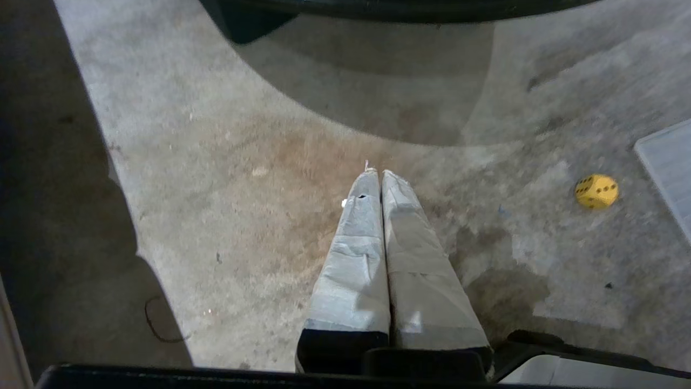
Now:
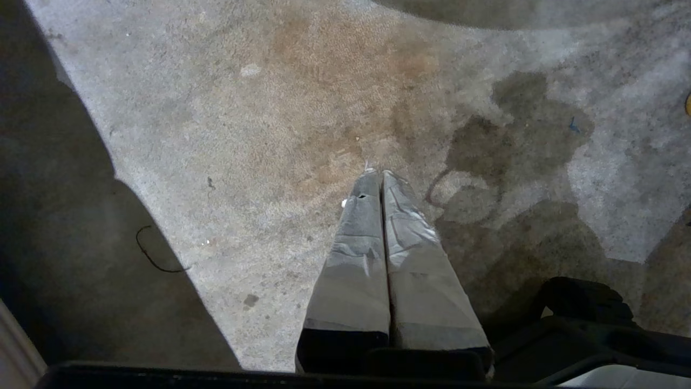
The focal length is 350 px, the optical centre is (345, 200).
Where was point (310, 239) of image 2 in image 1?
[300, 306]
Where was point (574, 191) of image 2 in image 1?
[512, 261]
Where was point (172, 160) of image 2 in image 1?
[188, 239]
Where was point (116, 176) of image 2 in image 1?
[138, 252]
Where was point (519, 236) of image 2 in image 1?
[476, 300]
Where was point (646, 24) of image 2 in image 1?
[534, 144]
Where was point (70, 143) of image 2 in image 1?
[104, 226]
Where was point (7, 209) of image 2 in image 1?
[30, 283]
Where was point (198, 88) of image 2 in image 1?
[218, 184]
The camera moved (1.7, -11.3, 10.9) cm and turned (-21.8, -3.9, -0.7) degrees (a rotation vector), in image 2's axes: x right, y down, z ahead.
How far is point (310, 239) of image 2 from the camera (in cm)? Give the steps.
In image 1: (300, 306)
Lens distortion: small
Corrected for the turn = (300, 306) rotated by (21.8, 3.9, 0.7) degrees = (325, 169)
Disparity in y = 169 − 239 = -70 px
Pixels from centre = 169 − 200 = -31 px
Depth = (focal length × move down − pixels from centre × move ahead) ÷ disparity = (350 × (-11.3) − (-31) × 10.9) ÷ (-70) = (-3955 − (-337.9)) ÷ (-70) = -3617.1 ÷ (-70) = 51.7 cm
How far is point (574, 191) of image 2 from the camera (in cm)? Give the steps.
In image 1: (512, 261)
Lens distortion: small
Corrected for the turn = (512, 261) rotated by (21.8, 3.9, 0.7) degrees = (544, 128)
Disparity in y = 128 − 191 = -63 px
Pixels from centre = 128 − 200 = -72 px
Depth = (focal length × move down − pixels from centre × move ahead) ÷ disparity = (350 × (-11.3) − (-72) × 10.9) ÷ (-63) = (-3955 − (-784.8)) ÷ (-63) = -3170.2 ÷ (-63) = 50.3 cm
